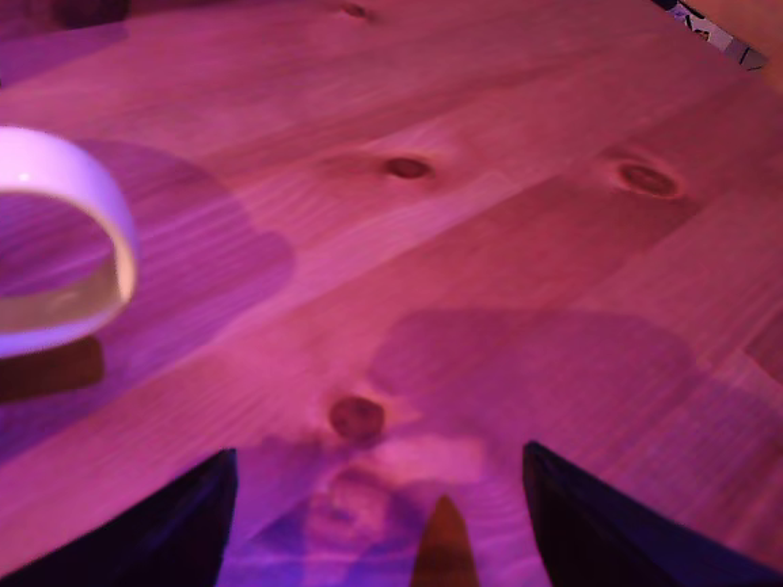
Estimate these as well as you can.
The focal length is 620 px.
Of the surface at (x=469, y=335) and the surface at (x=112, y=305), the surface at (x=112, y=305) is higher.
